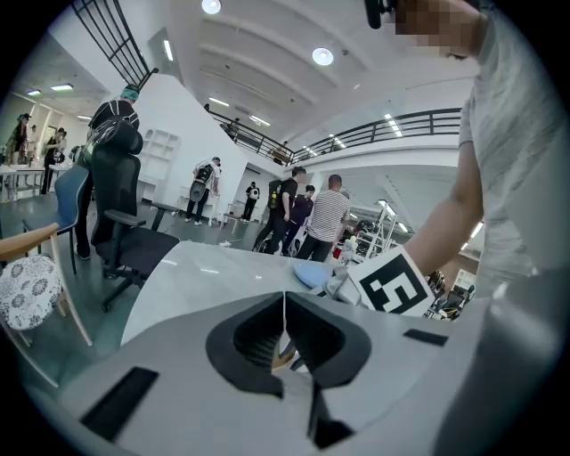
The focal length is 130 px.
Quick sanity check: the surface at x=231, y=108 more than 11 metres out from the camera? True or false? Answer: false
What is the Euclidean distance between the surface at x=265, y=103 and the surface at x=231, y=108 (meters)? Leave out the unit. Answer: 2.16
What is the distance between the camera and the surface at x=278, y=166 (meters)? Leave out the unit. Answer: 5.40
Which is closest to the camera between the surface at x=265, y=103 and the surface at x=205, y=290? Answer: surface at x=205, y=290
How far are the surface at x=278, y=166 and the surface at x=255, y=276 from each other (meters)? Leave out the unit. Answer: 5.64
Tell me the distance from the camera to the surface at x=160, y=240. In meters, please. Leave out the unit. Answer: 0.84
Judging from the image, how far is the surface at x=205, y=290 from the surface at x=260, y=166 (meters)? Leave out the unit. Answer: 5.48
